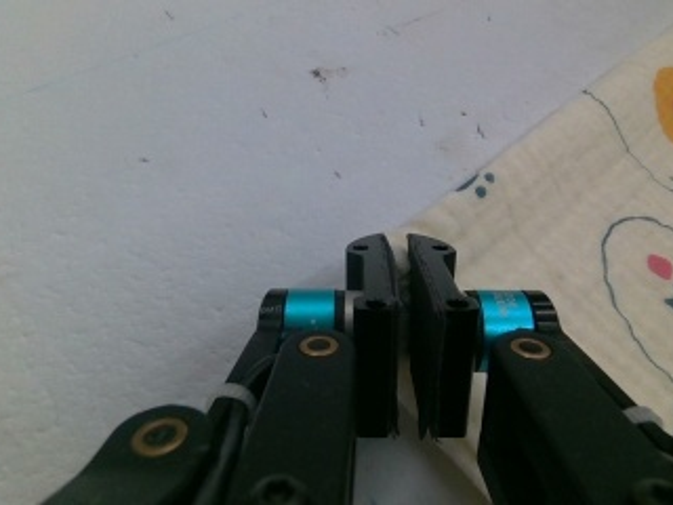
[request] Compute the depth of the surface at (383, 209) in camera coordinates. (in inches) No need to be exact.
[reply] 5 in
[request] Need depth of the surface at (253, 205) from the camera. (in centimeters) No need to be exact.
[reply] 13 cm
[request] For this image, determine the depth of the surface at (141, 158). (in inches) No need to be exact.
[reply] 5 in
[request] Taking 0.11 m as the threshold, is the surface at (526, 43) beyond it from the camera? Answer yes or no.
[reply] yes
